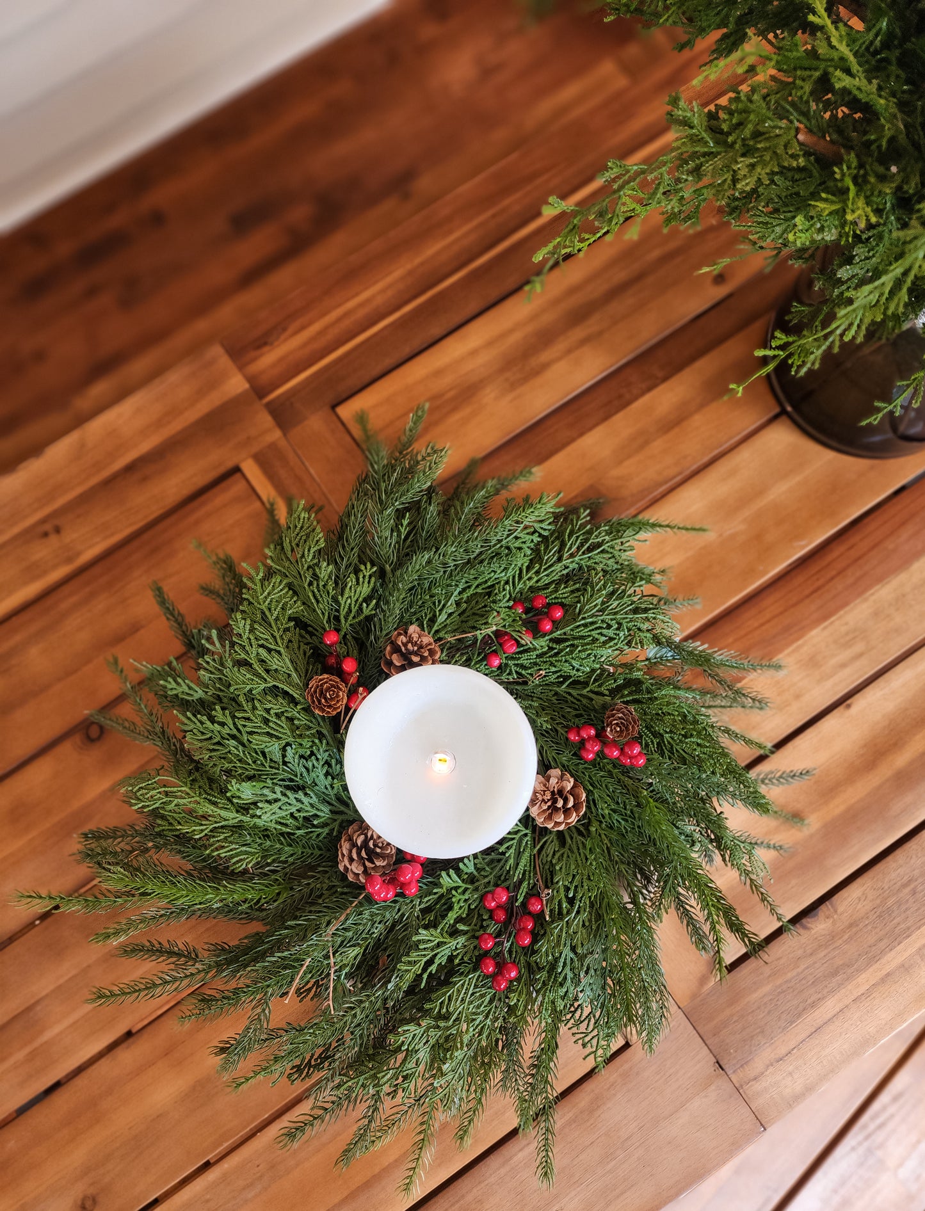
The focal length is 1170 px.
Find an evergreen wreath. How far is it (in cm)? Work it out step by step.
Position in the image: (303, 820)
Edge pixels: (248, 1080), (618, 517)
Apparent size = sqrt((618 - 248)^2 + (1080 - 517)^2) = 674 px
Actual size ≈ 32.3 cm
Depth = focal length * actual size / apparent size = 1170 * 32.3 / 674 = 56.1 cm
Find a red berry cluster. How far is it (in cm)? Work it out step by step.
Position in the image: (514, 924)
Edge pixels: (495, 991), (510, 893)
Apparent size = sqrt((510 - 495)^2 + (991 - 893)^2) = 99 px
Actual size ≈ 4.6 cm
Depth = focal length * actual size / apparent size = 1170 * 4.6 / 99 = 54.4 cm
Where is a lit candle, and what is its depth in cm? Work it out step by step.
Position in the image: (441, 760)
Edge pixels: (373, 692), (506, 829)
Apparent size = sqrt((506 - 373)^2 + (829 - 692)^2) = 191 px
Actual size ≈ 8.7 cm
Depth = focal length * actual size / apparent size = 1170 * 8.7 / 191 = 53.3 cm
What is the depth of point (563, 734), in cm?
57.5
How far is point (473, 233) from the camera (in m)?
0.720
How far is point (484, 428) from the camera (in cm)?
70.8
